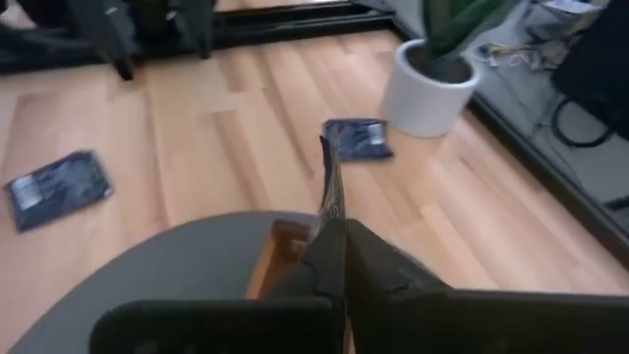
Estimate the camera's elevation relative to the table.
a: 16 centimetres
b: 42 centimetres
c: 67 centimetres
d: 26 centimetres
d: 26 centimetres
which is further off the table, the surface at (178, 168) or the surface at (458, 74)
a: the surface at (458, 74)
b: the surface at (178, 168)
a: the surface at (458, 74)
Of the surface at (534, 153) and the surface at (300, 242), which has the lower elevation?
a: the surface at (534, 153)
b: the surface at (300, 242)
a: the surface at (534, 153)
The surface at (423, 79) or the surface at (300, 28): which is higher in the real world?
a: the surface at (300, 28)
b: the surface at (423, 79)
b: the surface at (423, 79)
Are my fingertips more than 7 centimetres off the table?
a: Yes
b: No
a: Yes
